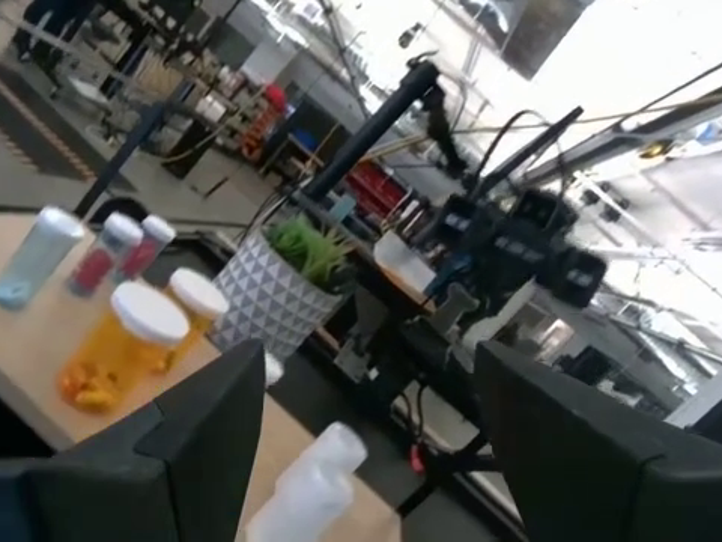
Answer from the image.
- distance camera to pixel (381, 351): 76.2 cm
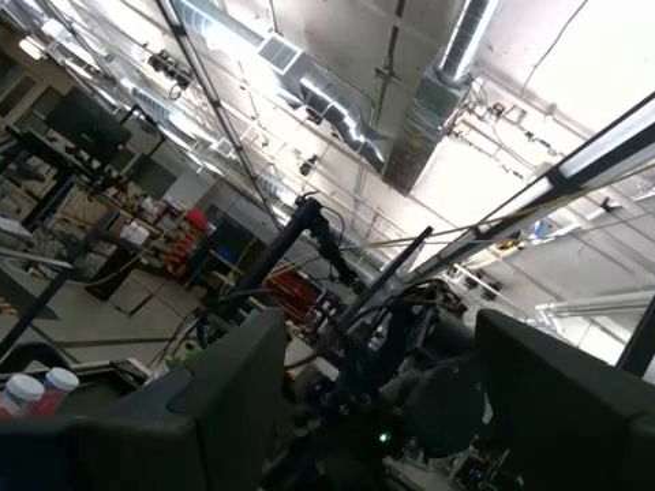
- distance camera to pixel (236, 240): 444.5 cm
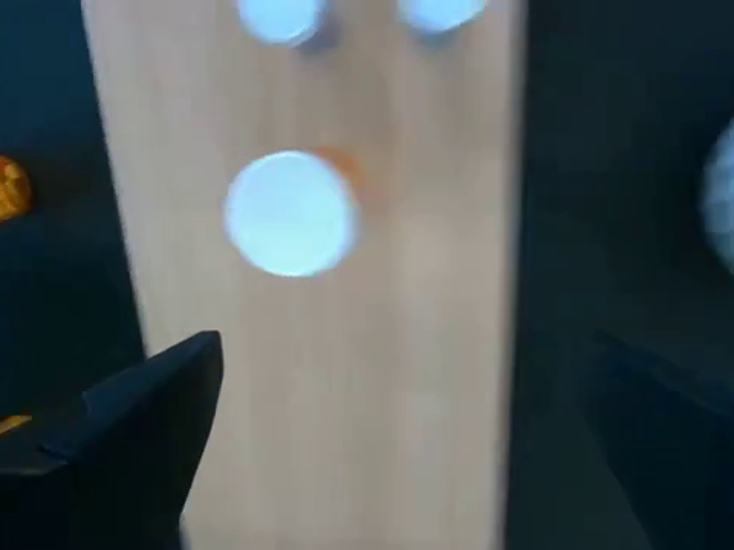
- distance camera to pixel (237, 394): 28.8 cm
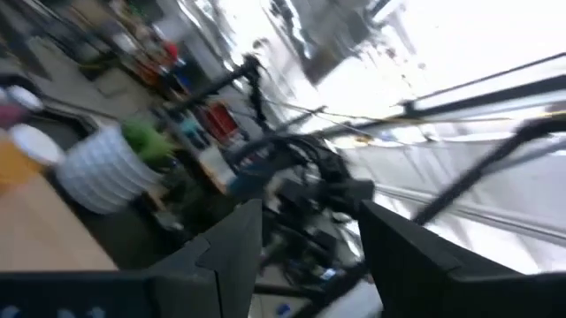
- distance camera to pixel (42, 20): 163.5 cm
